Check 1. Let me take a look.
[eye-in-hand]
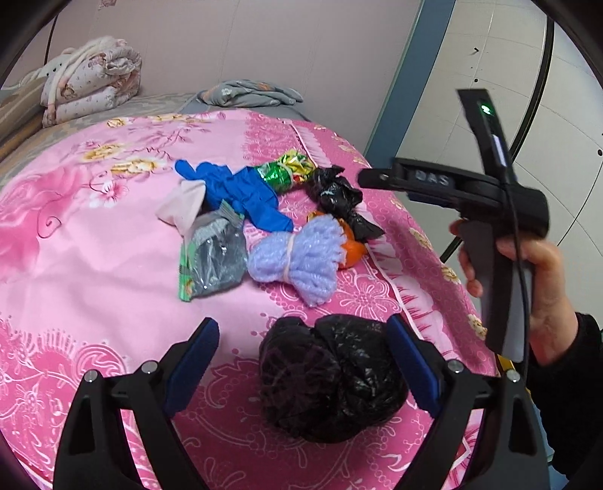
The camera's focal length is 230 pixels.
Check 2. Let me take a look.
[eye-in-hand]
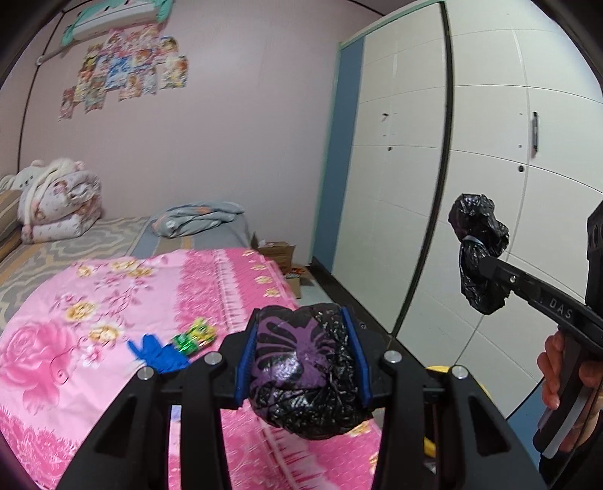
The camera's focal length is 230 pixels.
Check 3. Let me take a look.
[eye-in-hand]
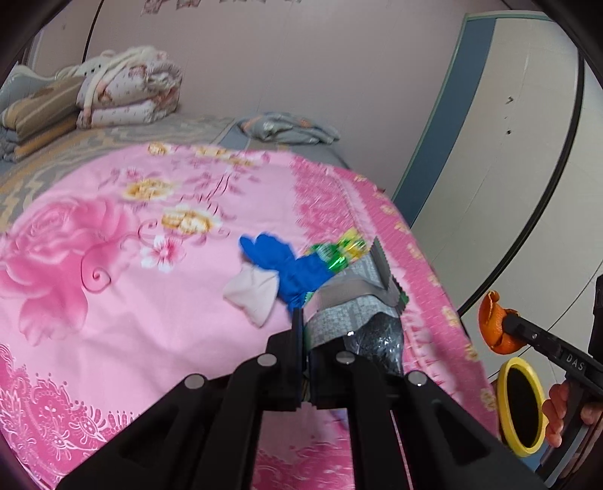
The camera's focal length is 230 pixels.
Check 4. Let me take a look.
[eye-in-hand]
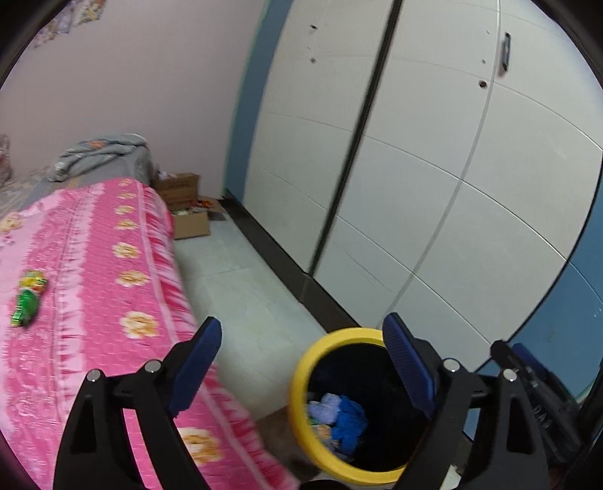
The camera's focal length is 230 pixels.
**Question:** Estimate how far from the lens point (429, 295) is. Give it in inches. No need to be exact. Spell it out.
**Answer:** twenty-four inches

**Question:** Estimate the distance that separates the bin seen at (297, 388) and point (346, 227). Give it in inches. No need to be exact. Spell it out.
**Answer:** twenty-six inches

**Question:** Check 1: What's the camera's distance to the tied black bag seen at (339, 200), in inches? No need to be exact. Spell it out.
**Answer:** eleven inches

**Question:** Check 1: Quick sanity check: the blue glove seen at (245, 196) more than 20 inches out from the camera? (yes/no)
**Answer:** no

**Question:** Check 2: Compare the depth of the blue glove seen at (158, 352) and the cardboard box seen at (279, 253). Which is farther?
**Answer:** the cardboard box

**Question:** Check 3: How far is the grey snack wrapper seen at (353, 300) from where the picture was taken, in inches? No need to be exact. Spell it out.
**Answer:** four inches

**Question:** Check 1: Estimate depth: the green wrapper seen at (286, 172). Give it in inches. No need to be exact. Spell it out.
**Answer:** eleven inches

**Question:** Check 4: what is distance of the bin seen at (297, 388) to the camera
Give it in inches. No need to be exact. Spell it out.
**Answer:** eleven inches

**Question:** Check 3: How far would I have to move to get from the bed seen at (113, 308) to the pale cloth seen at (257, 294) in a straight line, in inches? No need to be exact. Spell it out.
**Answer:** seven inches

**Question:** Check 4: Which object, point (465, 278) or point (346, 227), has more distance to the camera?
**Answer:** point (346, 227)

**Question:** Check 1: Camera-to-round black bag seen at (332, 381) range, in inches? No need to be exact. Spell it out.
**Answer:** four inches

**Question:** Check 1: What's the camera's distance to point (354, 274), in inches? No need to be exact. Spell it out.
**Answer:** nine inches

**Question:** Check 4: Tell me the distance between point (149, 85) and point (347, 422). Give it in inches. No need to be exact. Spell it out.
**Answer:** seventy-four inches

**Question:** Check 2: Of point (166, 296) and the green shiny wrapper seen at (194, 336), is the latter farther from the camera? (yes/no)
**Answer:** no

